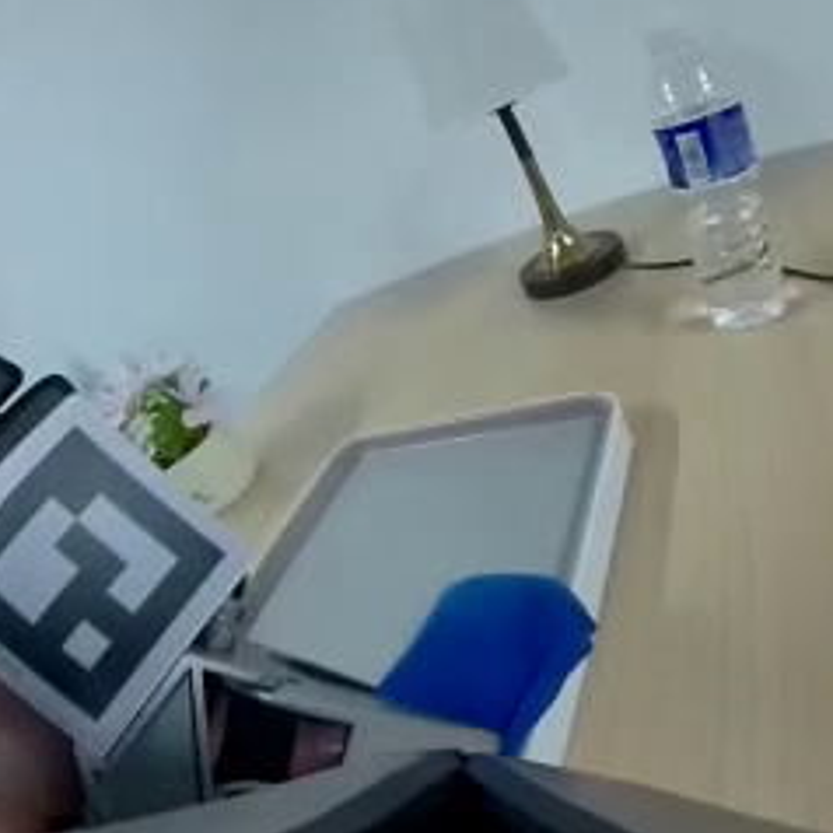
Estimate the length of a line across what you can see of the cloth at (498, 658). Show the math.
True size ≈ 6.2 cm
Edges: (431, 613), (556, 698)
Size in pixels = sqrt((556 - 431)^2 + (698 - 613)^2) = 151 px
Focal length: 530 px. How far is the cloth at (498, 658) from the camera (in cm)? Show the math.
Depth = focal length * true size / size in pixels = 530 * 6.2 / 151 = 21.8 cm
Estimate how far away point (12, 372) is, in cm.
130.9
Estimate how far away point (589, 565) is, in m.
0.266
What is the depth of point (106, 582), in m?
0.111
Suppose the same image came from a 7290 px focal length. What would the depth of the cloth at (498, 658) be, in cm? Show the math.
Depth = focal length * true size / size in pixels = 7290 * 6.2 / 151 = 299.3 cm
